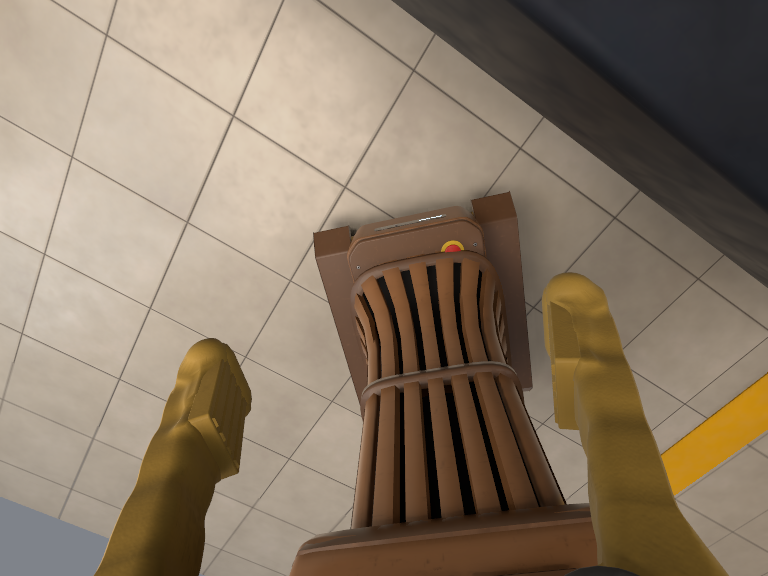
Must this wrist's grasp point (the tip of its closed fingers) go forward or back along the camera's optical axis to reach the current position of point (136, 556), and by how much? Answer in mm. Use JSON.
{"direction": "back", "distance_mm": 65}

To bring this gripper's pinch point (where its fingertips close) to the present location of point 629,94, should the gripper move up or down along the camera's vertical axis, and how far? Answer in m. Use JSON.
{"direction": "up", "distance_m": 0.137}

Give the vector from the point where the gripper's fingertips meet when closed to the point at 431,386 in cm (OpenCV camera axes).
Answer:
(7.1, 13.1, 46.7)

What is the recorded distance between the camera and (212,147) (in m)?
0.949

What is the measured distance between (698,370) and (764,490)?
61.2 centimetres

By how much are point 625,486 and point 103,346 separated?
144.6 cm

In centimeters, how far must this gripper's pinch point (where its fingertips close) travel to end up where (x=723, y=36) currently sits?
26.4

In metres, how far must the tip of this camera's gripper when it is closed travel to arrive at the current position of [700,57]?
0.253

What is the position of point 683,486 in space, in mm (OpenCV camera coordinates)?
(1016, 673, 1348)

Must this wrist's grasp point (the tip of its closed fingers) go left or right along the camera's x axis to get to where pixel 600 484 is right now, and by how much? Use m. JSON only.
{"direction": "right", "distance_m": 0.034}

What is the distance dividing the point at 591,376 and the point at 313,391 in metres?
1.224

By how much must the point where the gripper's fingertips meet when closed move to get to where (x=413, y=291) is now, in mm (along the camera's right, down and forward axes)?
(60, -11, 689)

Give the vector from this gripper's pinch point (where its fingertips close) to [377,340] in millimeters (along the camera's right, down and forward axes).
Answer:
(-13, 83, 636)

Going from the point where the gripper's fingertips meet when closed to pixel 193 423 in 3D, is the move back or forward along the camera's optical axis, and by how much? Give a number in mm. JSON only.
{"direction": "back", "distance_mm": 34}

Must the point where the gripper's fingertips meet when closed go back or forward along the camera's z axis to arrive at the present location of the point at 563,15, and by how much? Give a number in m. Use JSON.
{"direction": "forward", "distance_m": 0.088}

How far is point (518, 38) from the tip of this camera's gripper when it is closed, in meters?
0.252

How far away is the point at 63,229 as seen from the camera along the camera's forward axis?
1.048 m

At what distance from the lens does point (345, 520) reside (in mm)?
1486

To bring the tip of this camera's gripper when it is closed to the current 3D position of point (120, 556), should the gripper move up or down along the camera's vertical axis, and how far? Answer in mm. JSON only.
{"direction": "down", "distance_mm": 29}

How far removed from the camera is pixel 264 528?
152.1cm
